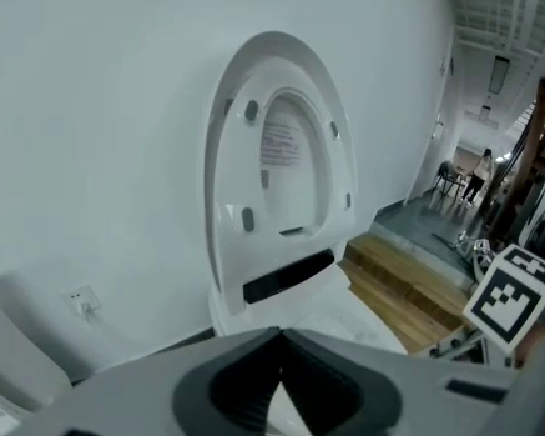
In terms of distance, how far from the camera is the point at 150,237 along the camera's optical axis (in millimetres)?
397

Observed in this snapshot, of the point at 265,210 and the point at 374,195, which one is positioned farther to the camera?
the point at 374,195

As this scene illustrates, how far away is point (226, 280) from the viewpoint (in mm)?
297

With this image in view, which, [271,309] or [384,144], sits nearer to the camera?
[271,309]

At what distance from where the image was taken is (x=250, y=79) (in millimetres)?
298

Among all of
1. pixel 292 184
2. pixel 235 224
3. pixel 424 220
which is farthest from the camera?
pixel 424 220

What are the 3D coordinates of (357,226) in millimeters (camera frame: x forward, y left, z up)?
(1193, -569, -53)

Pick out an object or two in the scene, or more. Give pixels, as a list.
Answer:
- narrow wedge [282, 396]

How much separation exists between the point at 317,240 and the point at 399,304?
2.862 feet

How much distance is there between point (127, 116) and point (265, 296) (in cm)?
43.5

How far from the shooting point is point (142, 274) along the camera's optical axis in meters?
0.42

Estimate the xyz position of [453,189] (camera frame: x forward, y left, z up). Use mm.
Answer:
(3213, -4039, 743)

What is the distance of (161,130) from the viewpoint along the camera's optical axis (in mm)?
324

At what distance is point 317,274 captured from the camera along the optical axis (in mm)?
462

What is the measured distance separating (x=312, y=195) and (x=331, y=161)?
10.4cm

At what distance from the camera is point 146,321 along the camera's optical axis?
47.2 cm

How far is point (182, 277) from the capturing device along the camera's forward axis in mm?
501

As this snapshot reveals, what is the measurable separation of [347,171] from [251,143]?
0.903ft
